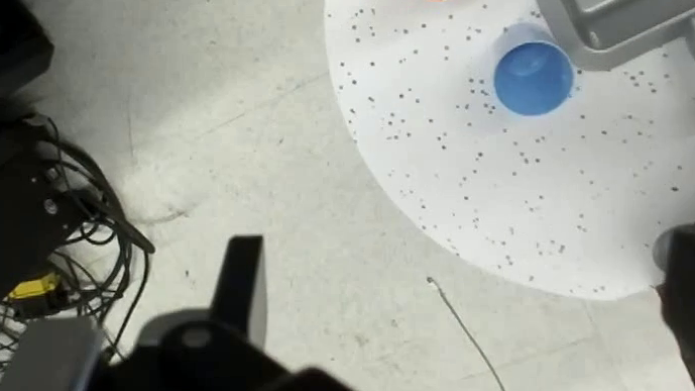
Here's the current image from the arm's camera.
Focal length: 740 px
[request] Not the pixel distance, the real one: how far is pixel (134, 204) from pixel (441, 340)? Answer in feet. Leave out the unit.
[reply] 1.9
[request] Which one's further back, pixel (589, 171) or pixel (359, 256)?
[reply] pixel (359, 256)
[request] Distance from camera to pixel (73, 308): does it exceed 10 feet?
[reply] no
